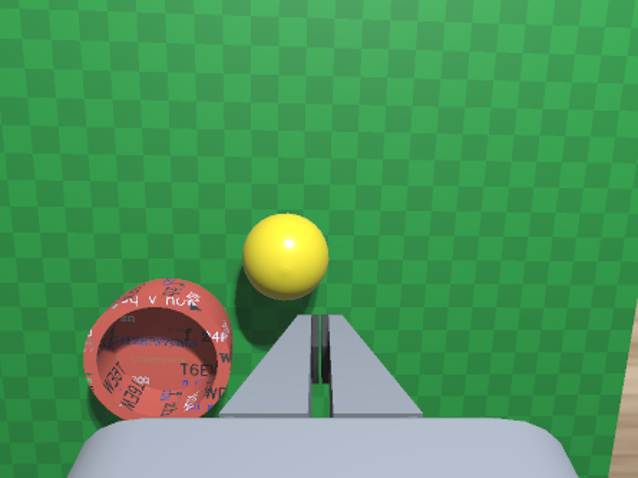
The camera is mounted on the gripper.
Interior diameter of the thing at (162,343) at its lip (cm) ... 4.2 centimeters
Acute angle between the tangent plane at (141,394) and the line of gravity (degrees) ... 4°
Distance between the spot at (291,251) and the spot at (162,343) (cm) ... 6.9 centimeters
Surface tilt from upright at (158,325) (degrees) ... 90°
